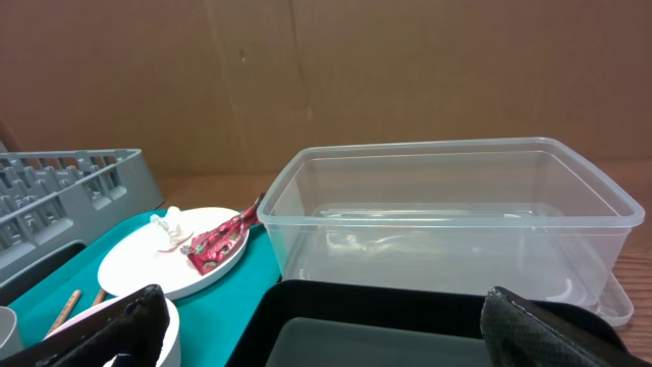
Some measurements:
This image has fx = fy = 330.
Prompt: In a straight line, how far is the red snack wrapper from the fingertips? Use cm. Write numbers in words.
Response: thirty-four centimetres

Prompt: Measure the gap from the fingertips to the plate @ 137,265. Use cm. Write numbers in words.
Response: forty-two centimetres

